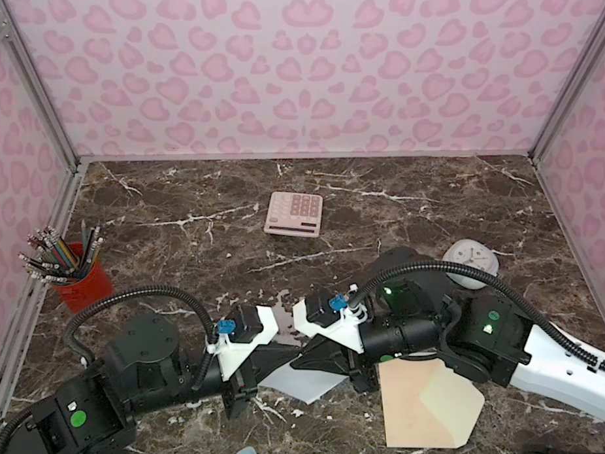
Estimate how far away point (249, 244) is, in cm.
106.6
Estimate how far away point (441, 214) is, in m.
1.12
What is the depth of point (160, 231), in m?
1.10
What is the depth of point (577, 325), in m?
0.94
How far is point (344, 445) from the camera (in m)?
0.81
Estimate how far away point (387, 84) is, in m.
1.11
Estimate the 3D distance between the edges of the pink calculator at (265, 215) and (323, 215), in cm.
13.0
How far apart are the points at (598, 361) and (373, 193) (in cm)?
72.7
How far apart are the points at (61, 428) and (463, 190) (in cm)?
97.3
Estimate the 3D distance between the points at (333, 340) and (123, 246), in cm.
65.2
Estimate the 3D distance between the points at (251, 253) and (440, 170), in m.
0.52
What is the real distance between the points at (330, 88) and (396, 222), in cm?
33.9
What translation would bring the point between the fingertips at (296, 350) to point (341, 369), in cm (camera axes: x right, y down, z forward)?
5.6, 2.3, 0.1
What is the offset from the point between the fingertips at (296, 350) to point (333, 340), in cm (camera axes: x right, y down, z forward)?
3.9, -3.0, -6.0
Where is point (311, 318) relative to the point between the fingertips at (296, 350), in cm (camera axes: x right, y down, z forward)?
1.3, -6.0, -8.0
